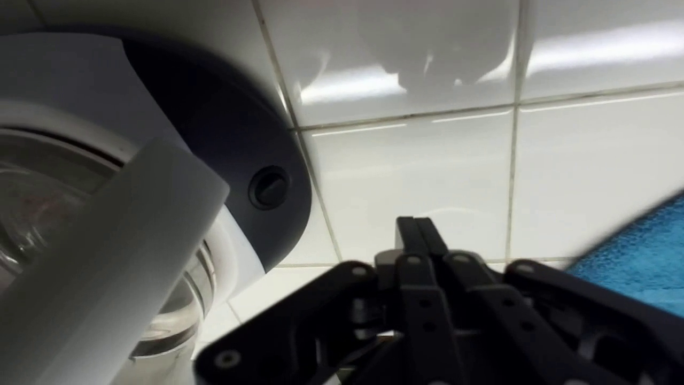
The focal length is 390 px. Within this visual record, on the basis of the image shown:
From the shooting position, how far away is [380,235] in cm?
26.1

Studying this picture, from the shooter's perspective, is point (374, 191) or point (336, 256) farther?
point (336, 256)

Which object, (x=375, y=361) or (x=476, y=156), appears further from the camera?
(x=476, y=156)

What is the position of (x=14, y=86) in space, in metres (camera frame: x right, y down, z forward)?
(-0.136, -0.045, 0.161)

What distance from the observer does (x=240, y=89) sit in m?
0.190

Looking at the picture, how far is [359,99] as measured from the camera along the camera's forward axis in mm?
197

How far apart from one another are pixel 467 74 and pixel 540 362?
5.44 inches

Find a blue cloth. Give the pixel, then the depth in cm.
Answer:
(641, 262), 22.2 cm

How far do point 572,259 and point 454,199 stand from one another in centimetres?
8.8

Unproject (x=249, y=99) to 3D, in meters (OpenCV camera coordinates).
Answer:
(-0.047, -0.047, 0.191)

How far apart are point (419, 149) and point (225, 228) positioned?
10.9cm

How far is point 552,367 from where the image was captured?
0.243 feet

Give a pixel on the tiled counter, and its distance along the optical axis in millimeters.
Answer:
(412, 165), 219 millimeters

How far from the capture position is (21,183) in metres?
0.190

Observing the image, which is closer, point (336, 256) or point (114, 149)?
point (114, 149)

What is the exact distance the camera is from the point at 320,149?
0.222 meters

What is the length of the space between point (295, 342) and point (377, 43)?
136 mm

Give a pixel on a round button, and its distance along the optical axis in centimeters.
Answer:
(269, 186), 20.2 centimeters

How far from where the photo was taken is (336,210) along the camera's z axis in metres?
0.252

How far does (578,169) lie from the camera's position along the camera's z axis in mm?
204
